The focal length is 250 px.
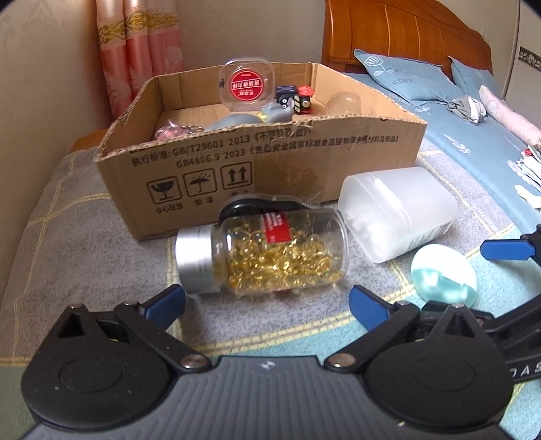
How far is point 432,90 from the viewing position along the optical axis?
2.921 feet

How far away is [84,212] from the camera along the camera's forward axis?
19.3cm

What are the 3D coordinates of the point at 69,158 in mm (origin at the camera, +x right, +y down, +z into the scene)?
(-283, -98, 269)

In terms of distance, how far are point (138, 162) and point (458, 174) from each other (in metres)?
0.36

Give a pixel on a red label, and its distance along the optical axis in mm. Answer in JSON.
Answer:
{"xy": [246, 84], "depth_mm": 293}

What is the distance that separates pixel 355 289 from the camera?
130 millimetres

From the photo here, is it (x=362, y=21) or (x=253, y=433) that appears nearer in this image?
(x=253, y=433)

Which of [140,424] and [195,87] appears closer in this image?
[140,424]

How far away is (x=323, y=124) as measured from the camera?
0.490ft

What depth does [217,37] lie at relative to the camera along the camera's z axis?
93.7 centimetres

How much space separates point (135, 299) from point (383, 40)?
1503 mm

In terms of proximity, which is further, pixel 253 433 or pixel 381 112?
pixel 381 112

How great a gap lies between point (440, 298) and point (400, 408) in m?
0.12

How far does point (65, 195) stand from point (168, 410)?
27.7 centimetres

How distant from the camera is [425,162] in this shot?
0.902ft

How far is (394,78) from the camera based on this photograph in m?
0.88

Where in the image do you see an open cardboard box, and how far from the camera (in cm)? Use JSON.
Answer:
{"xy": [271, 159], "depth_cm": 15.9}

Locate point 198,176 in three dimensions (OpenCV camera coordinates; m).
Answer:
(-0.043, -0.032, 0.153)

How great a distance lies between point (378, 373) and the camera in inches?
1.92
